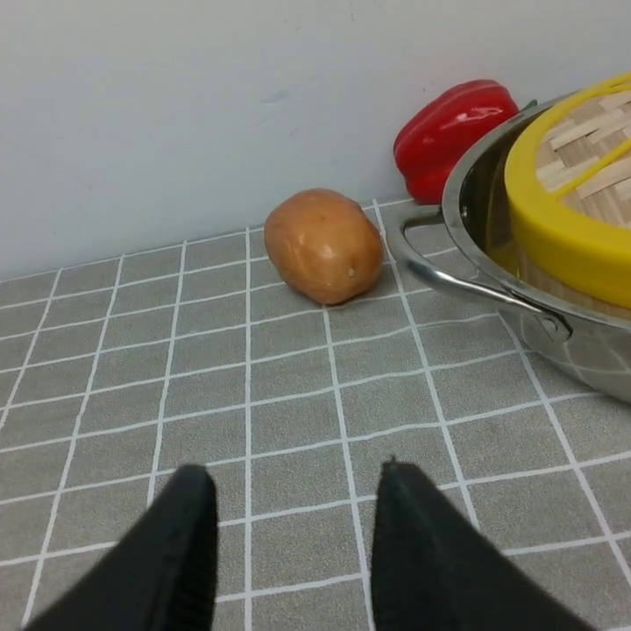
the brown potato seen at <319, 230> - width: 6.0 cm
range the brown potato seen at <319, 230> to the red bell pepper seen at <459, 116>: 12.8 cm
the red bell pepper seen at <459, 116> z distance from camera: 48.9 cm
